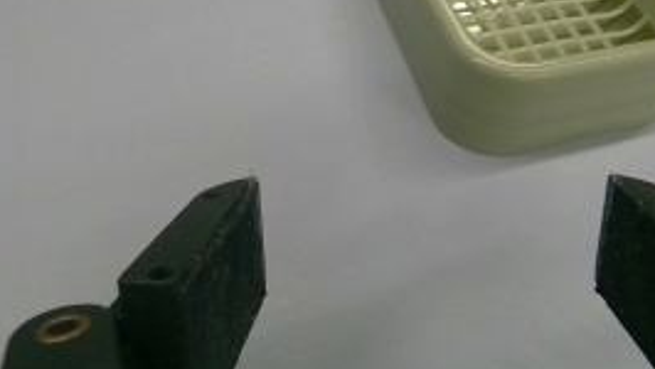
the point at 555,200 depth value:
155 millimetres
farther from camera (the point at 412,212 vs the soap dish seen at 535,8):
the soap dish seen at 535,8
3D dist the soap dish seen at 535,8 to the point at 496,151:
56 millimetres
